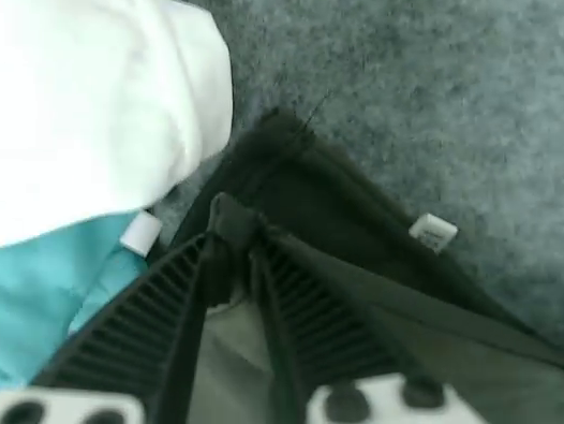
the small white tag at (432, 231) width (real) = 1.7 centimeters
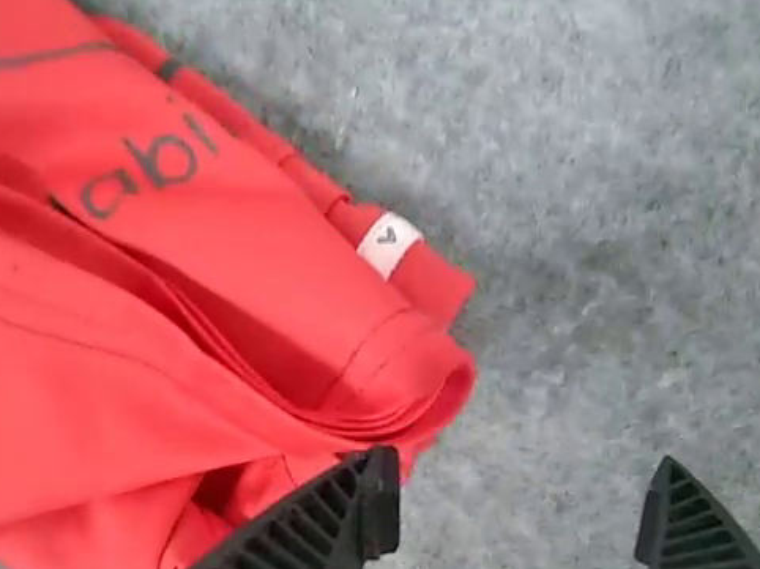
the white tag at (385, 241) width (real) = 1.4 centimeters
